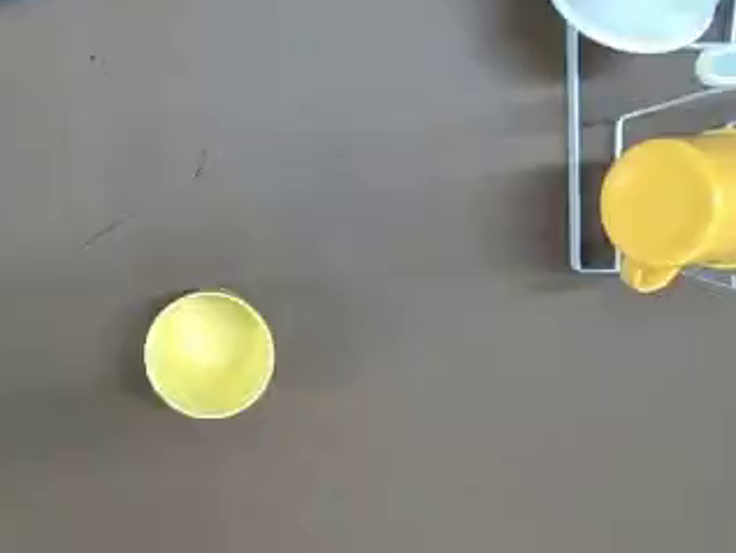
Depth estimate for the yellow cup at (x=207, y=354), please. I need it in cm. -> ~59.3 cm
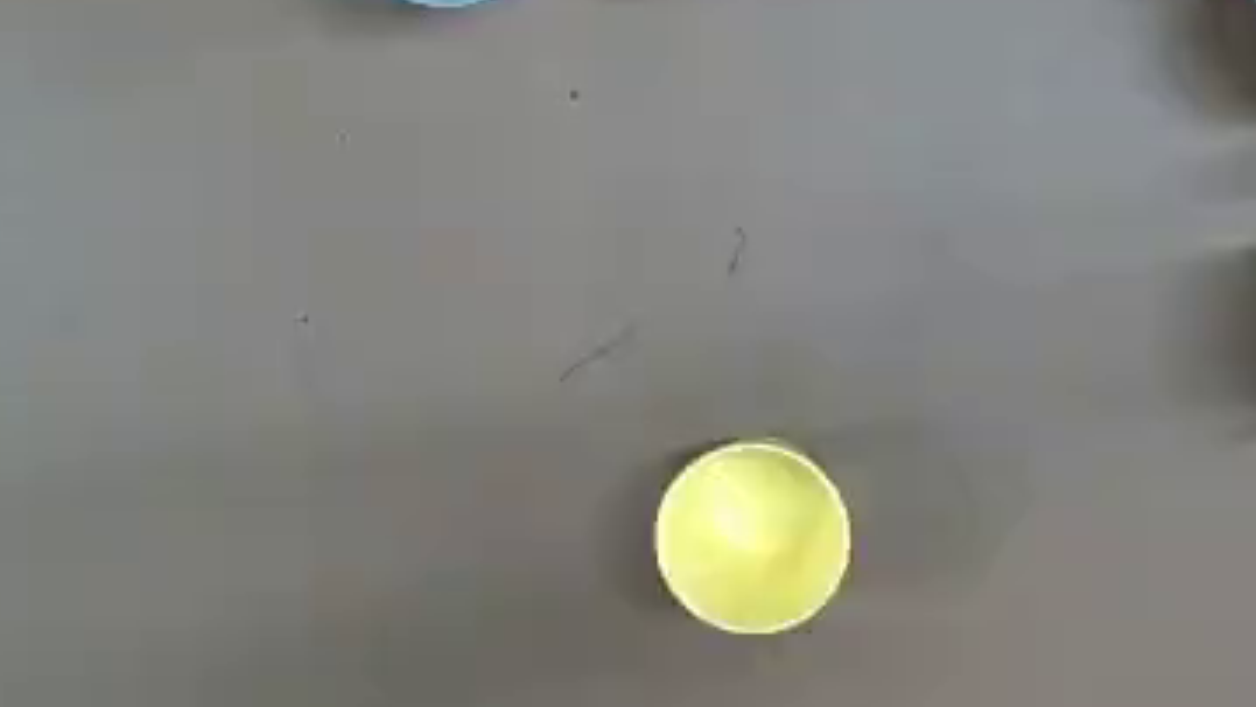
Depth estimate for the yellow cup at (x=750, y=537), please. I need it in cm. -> ~59.5 cm
